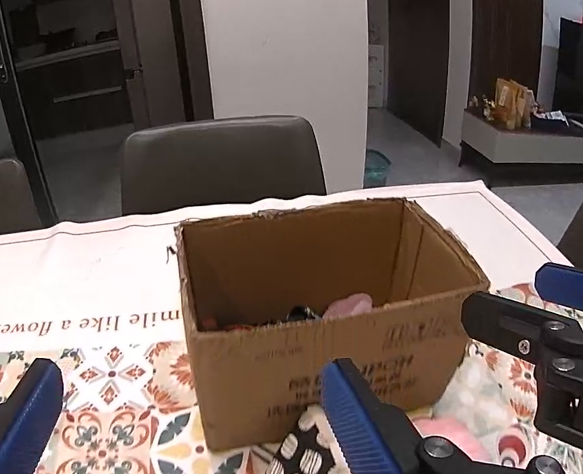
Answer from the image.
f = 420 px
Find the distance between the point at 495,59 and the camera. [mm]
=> The camera is 2354 millimetres from the point at 495,59.
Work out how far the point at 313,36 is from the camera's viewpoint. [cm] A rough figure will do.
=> It's 136 centimetres away.
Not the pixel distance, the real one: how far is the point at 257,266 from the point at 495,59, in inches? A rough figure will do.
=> Roughly 106 inches in a straight line.
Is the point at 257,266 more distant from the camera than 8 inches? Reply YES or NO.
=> YES
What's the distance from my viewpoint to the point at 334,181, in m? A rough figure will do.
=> The camera is 1.70 metres from the point at 334,181.
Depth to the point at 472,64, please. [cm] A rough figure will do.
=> Roughly 237 centimetres.
